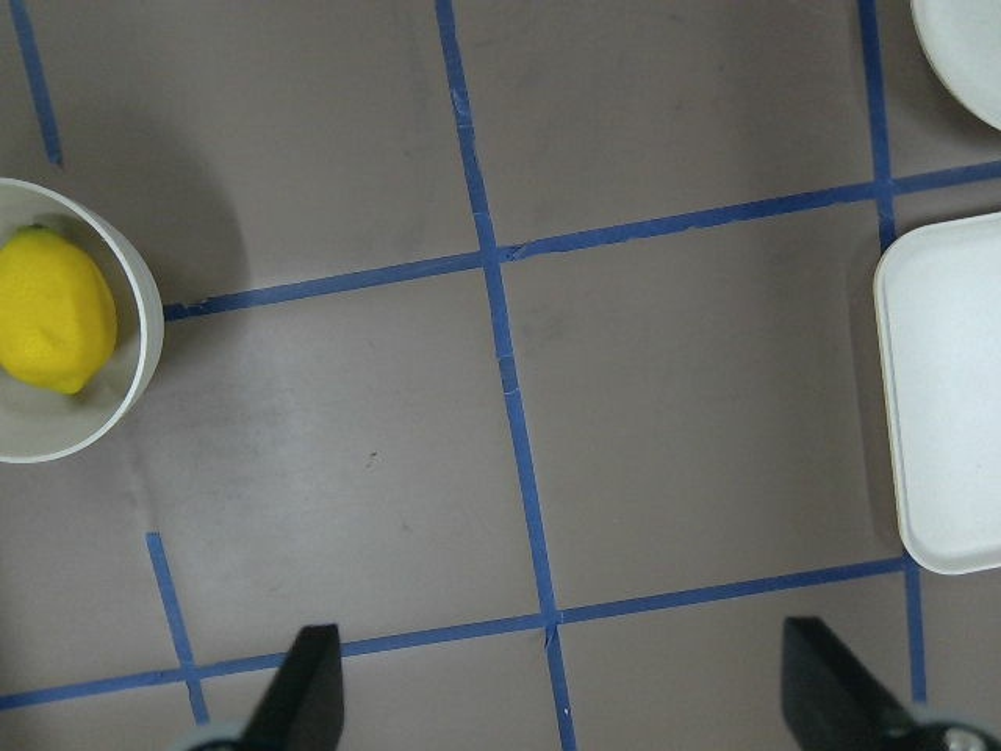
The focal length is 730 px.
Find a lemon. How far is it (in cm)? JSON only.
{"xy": [57, 305], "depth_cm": 39.3}
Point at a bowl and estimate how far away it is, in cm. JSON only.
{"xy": [47, 426], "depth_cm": 42.2}
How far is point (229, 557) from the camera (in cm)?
47.7
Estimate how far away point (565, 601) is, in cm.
48.0
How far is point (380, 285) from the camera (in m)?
0.444
